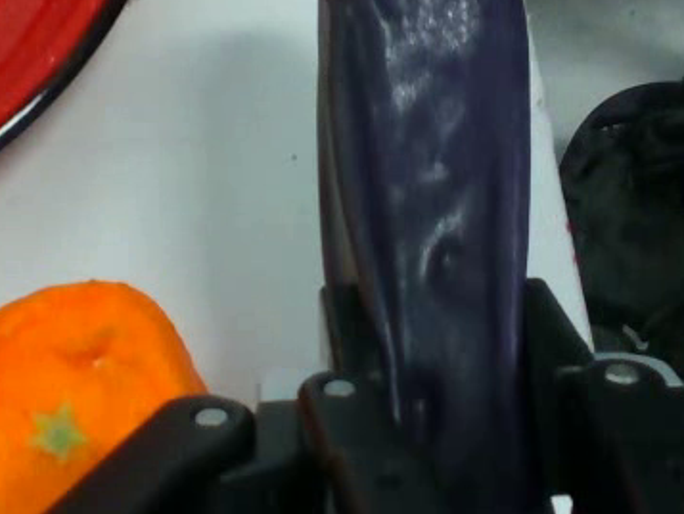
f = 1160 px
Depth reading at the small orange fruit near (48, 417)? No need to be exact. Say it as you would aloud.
Twenty centimetres
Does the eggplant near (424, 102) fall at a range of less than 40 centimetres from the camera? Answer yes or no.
Yes
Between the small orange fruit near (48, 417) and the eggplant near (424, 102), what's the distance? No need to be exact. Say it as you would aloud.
Eight centimetres
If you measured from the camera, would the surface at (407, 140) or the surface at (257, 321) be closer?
The surface at (407, 140)
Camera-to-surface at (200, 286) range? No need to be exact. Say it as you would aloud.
Twenty-six centimetres
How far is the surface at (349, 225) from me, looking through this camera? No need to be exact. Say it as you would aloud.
Eighteen centimetres
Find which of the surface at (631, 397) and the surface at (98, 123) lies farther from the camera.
The surface at (98, 123)
